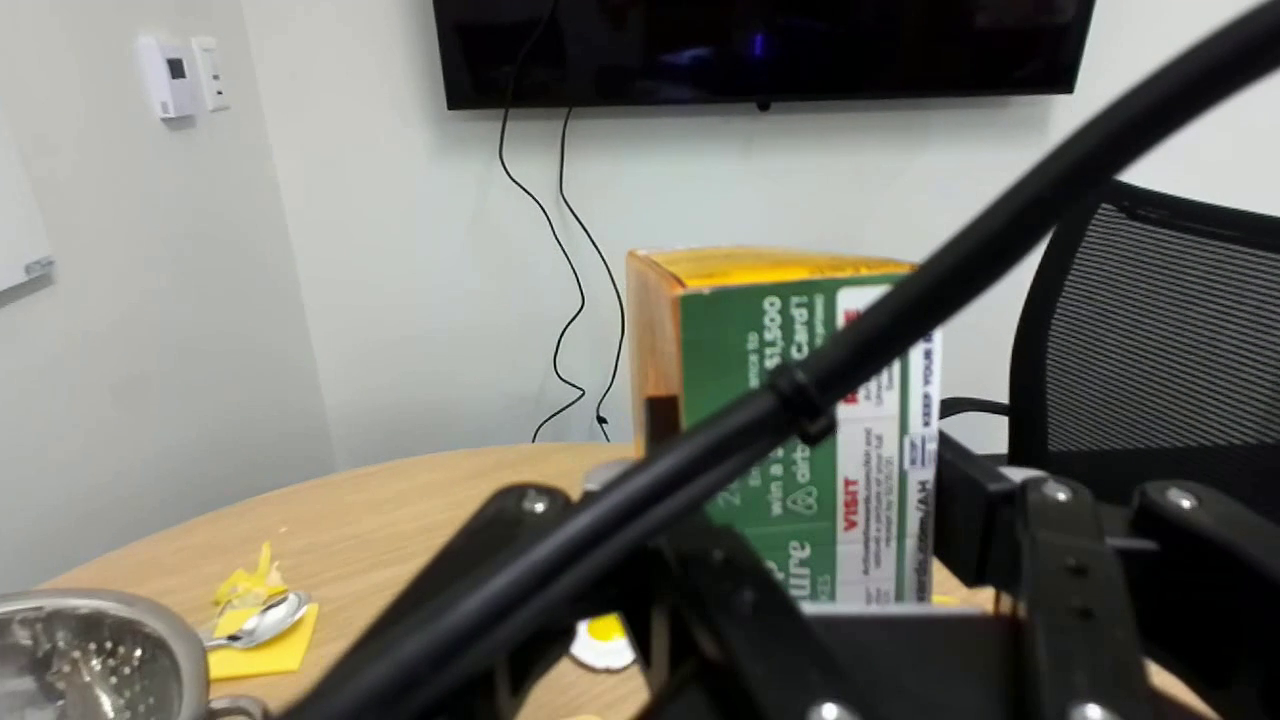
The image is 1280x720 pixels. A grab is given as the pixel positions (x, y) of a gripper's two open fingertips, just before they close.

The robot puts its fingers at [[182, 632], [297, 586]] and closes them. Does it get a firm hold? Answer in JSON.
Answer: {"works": true}

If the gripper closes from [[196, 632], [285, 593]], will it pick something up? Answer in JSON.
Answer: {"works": true}

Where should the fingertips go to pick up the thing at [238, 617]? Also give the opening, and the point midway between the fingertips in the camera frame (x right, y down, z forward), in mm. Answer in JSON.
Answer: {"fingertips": [[197, 627], [284, 590]], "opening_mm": 57, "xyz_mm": [-287, 176, 522]}

